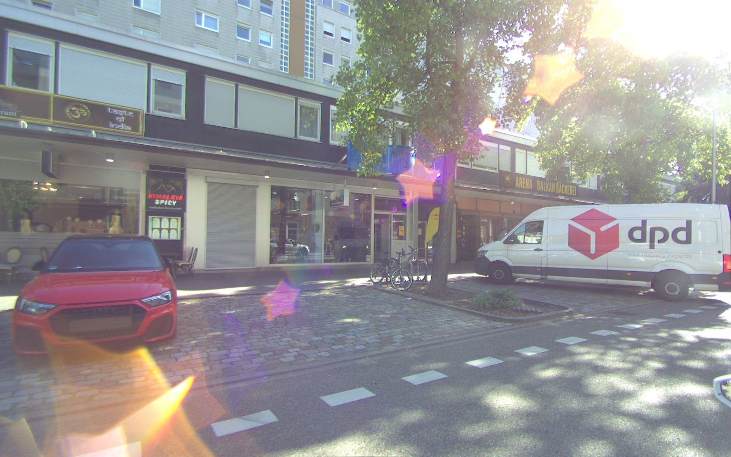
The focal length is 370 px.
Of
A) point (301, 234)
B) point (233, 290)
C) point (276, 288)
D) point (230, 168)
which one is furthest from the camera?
point (301, 234)

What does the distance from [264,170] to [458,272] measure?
7.88 m

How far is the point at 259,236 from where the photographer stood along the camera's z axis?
45.0 feet

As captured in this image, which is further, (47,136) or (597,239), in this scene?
(597,239)

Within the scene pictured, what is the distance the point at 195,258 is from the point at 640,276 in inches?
531

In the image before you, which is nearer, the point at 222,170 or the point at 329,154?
the point at 222,170

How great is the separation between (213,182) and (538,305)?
35.0 feet

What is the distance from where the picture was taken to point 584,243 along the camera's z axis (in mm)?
11093

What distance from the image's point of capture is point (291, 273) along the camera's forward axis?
1250 cm

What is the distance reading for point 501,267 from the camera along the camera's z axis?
12380mm

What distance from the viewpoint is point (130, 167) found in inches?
455

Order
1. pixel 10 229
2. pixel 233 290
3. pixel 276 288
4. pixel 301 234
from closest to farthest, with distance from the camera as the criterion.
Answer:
pixel 233 290
pixel 276 288
pixel 10 229
pixel 301 234

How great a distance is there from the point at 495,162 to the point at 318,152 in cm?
1097

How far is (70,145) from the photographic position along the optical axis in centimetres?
988

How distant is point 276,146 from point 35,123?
688cm

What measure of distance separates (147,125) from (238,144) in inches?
111

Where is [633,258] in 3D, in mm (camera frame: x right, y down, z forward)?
(7400, 723, 10452)

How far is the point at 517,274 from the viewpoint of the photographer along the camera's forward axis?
480 inches

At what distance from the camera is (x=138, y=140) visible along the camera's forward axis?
1164cm

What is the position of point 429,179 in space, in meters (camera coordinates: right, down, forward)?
(2.52, -2.05, 15.44)

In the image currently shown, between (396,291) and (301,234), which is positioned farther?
(301,234)

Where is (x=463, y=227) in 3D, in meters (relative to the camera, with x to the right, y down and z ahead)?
(5.21, -0.22, 20.55)

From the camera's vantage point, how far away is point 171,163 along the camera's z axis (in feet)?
39.9
